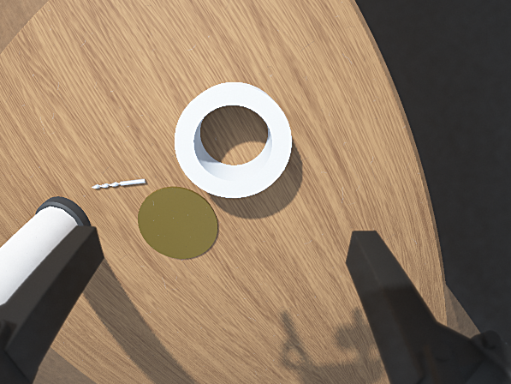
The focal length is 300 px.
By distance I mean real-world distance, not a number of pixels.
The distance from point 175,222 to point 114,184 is 4 inches.
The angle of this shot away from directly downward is 24°.
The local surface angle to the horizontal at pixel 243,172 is 90°.
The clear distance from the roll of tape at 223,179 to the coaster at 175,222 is 1 inch.
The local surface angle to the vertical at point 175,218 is 90°.
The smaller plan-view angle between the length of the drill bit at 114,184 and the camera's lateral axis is 5°.
